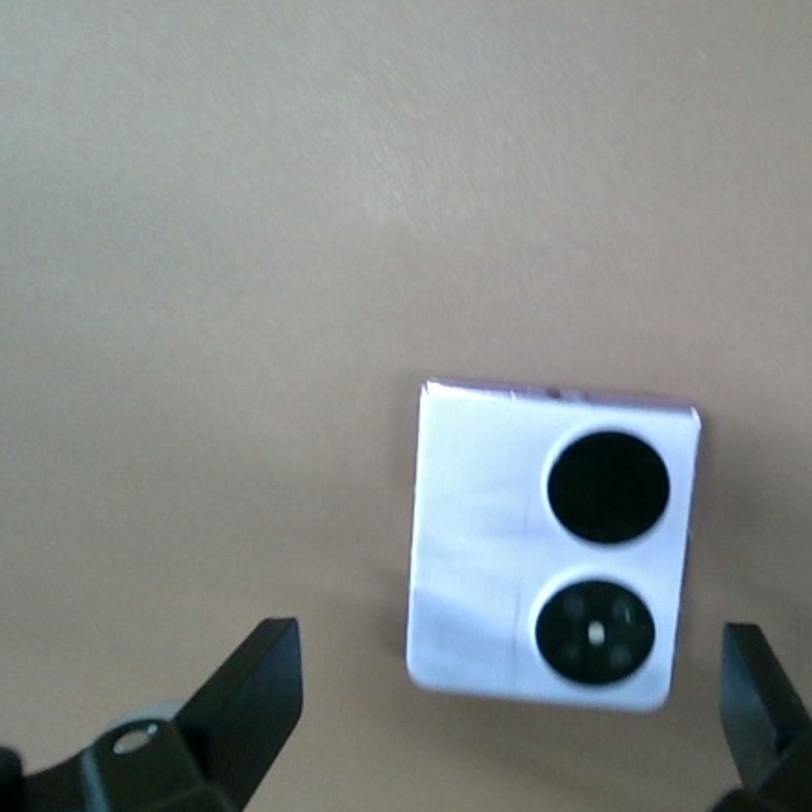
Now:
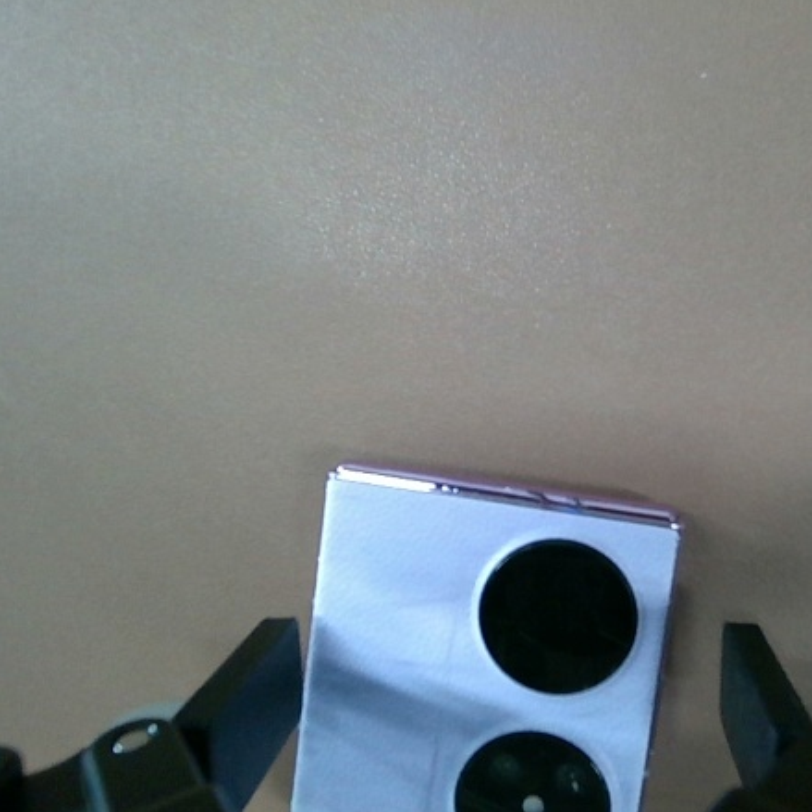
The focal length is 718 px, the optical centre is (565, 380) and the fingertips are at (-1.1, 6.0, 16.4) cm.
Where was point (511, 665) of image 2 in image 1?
[574, 524]
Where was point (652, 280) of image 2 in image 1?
[666, 223]
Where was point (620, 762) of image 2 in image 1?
[661, 598]
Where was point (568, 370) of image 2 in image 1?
[603, 299]
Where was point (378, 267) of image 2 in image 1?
[445, 224]
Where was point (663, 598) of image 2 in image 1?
[689, 472]
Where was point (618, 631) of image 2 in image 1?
[657, 496]
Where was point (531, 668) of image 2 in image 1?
[591, 528]
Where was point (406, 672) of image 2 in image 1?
[492, 538]
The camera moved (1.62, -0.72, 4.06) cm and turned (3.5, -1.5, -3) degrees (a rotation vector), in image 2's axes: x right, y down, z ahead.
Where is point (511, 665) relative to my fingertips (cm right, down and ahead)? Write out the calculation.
Same point in image 1: (574, 524)
Lens distortion: small
Without the rotation = (574, 524) rotated by (-3.5, 1.5, 3) degrees = (584, 571)
Parallax in y = 571 − 665 = -94 px
Pixels from centre = 571 − 380 = 191 px
Depth = (focal length × move down − pixels from centre × move ahead) ÷ parallax = (718 × (-0.72) − 191 × 4.06) ÷ (-94) = (-516.96 − 775.46) ÷ (-94) = -1292.42 ÷ (-94) = 13.7 cm
Right of the camera = (x − centre x) × depth ÷ focal length = (511 − 565) × 13.7 ÷ 718 = -1.0 cm
Down from the camera = (y − centre y) × depth ÷ focal length = (665 − 380) × 13.7 ÷ 718 = 5.4 cm
Offset = (right, down, depth) − fingertips = (-1.0, 5.4, 13.7) − (-1.1, 6.0, 16.4) = (0.1, -0.6, -2.7) cm
If I closed now, would that point be between the fingertips? maybe
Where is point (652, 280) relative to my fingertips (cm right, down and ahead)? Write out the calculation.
Same point in image 1: (666, 223)
Lens distortion: small
Without the rotation = (666, 223) rotated by (-3.5, 1.5, 3) degrees = (691, 274)
Parallax in x = 691 − 652 = 39 px
Pixels from centre = 691 − 565 = 126 px
Depth = (focal length × move right − pixels from centre × move ahead) ÷ parallax = (718 × 1.62 − 126 × 4.06) ÷ 39 = (1163.16 − 511.56) ÷ 39 = 651.6 ÷ 39 = 16.7 cm
Right of the camera = (x − centre x) × depth ÷ focal length = (652 − 565) × 16.7 ÷ 718 = 2.0 cm
Down from the camera = (y − centre y) × depth ÷ focal length = (280 − 380) × 16.7 ÷ 718 = -2.3 cm
Offset = (right, down, depth) − fingertips = (2.0, -2.3, 16.7) − (-1.1, 6.0, 16.4) = (3.1, -8.3, 0.3) cm
If I closed now, would that point be between the fingertips? no
